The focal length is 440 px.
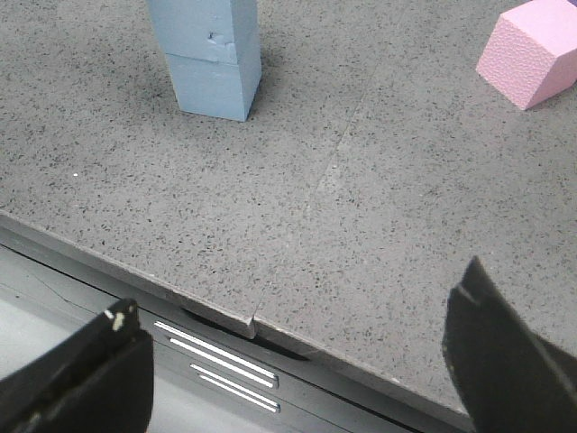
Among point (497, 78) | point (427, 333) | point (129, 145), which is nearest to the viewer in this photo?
point (427, 333)

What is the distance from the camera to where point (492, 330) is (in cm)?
9.1

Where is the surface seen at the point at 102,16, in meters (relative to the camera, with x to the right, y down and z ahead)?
(-0.186, -0.191, 0.453)

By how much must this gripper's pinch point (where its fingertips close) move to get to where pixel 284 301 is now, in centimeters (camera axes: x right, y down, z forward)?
(-0.4, 3.3, 18.3)

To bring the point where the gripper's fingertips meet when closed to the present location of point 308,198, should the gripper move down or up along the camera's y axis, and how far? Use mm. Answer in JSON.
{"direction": "up", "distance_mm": 37}

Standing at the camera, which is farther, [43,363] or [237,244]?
[237,244]

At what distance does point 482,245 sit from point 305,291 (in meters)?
0.134

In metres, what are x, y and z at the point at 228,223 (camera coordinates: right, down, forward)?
(-0.043, 0.013, 0.331)

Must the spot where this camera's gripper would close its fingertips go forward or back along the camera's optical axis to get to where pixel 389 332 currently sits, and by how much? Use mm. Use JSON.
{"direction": "forward", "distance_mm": 173}

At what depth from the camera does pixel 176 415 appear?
1040 millimetres

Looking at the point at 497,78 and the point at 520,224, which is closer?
the point at 520,224

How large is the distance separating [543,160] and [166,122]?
313 mm

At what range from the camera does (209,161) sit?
360mm

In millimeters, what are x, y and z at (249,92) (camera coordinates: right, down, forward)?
(-31, -96, 374)

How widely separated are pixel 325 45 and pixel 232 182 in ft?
0.594

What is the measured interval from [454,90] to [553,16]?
9.1 cm

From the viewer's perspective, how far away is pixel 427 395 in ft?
0.881

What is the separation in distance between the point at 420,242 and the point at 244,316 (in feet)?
0.448

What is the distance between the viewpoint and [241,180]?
0.351 meters

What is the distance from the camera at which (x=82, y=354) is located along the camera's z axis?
0.086 meters

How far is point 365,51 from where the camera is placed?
1.408 feet

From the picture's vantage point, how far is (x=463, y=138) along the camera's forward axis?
37.4cm

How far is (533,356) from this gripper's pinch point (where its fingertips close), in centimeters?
5.5

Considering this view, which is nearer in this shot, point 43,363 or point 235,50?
point 43,363

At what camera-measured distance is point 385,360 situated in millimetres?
280

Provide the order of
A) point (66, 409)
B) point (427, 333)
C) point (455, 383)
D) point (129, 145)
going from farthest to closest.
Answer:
1. point (129, 145)
2. point (427, 333)
3. point (455, 383)
4. point (66, 409)

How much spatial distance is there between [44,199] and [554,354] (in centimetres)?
34.9
